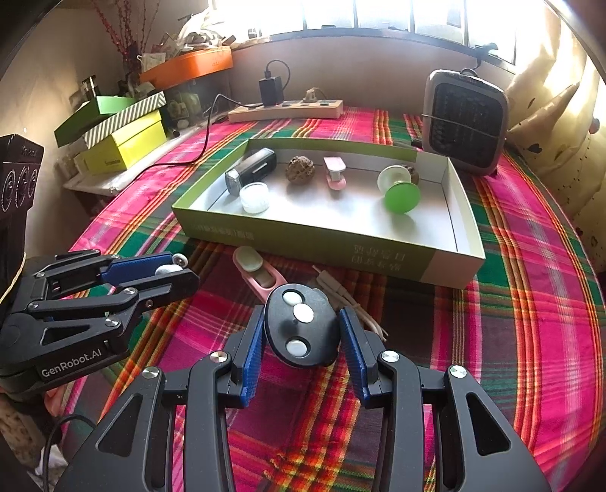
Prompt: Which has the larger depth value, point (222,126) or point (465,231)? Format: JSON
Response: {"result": "point (222,126)"}

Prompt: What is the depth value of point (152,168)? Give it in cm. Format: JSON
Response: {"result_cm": 34.8}

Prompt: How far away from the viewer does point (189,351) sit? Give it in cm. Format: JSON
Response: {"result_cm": 13.1}

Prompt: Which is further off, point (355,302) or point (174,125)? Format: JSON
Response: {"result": "point (174,125)"}

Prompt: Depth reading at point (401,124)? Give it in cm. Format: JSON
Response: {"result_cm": 37.5}

